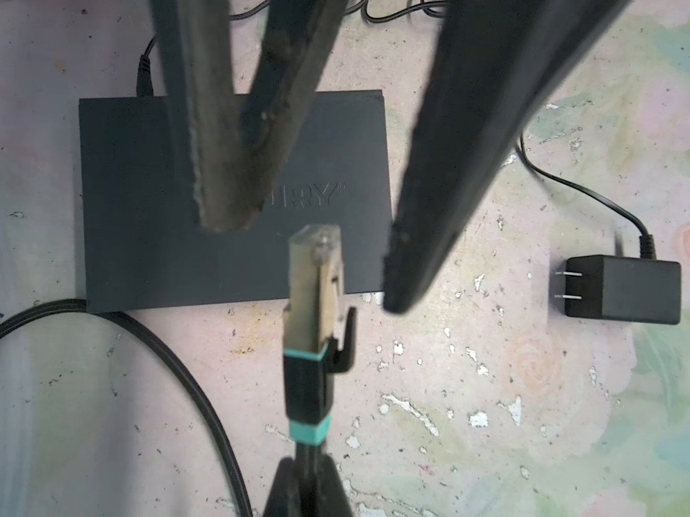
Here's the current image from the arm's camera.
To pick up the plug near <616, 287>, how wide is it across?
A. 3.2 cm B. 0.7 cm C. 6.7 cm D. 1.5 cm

A. 3.2 cm

